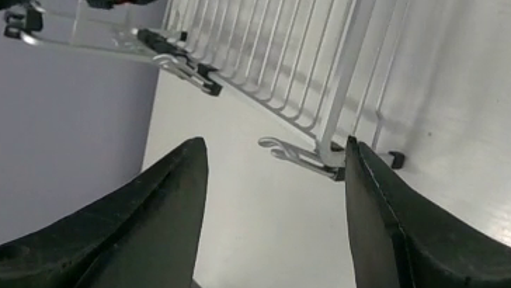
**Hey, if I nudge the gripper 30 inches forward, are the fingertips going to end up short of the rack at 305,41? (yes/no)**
No

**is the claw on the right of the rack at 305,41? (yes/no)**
No

